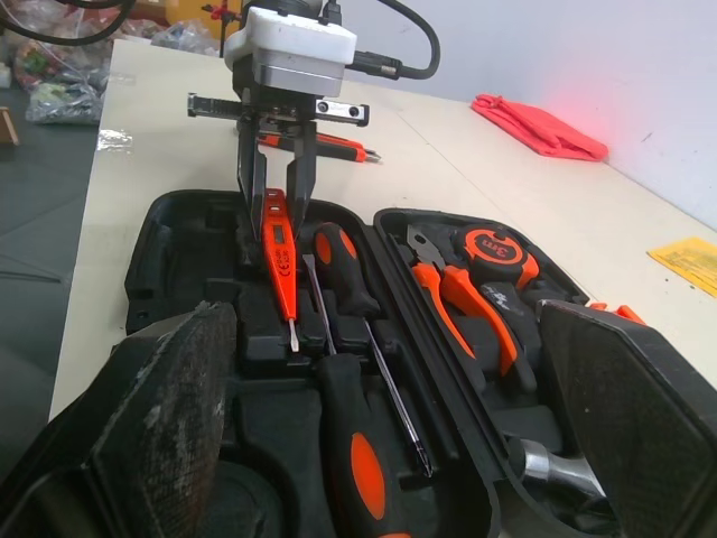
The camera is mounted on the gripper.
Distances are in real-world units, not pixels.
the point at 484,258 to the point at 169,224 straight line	217 mm
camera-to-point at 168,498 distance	63 mm
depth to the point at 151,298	221 mm
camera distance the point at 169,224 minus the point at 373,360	44 mm
